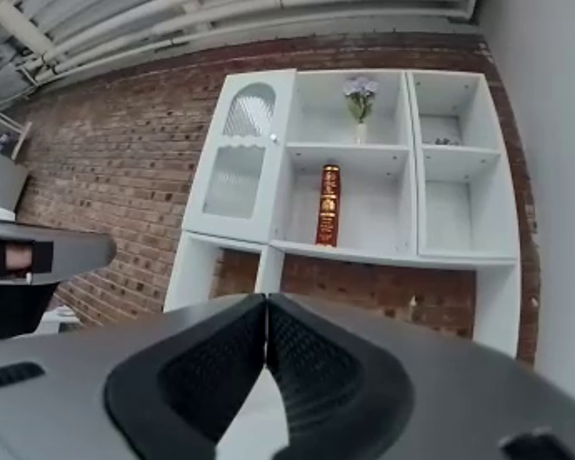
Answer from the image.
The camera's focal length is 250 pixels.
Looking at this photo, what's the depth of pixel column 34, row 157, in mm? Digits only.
1709
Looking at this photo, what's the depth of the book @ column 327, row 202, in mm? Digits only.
783
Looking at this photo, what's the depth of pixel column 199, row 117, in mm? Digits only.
1291
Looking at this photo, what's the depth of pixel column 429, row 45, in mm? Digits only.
1056
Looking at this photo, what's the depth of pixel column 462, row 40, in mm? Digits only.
1009
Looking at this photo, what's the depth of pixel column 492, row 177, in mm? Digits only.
667
